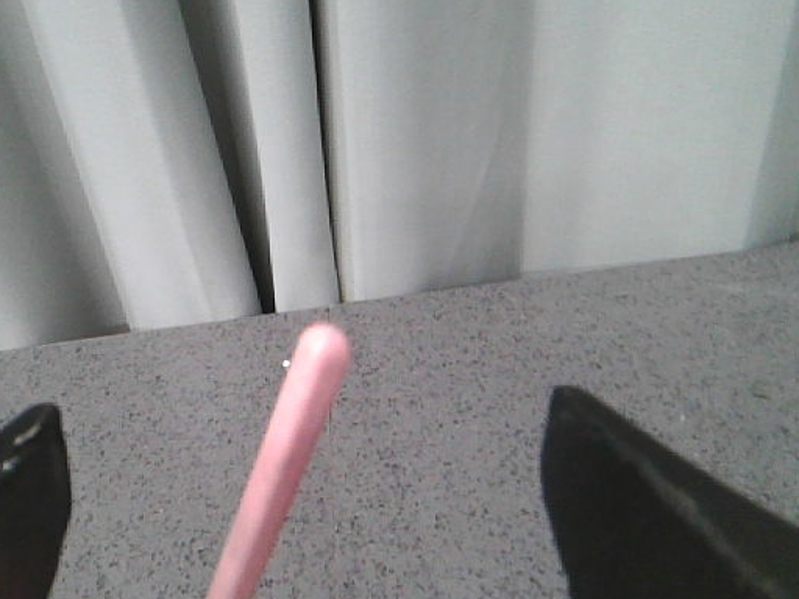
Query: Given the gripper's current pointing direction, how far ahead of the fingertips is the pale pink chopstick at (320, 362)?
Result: Roughly 0.4 in.
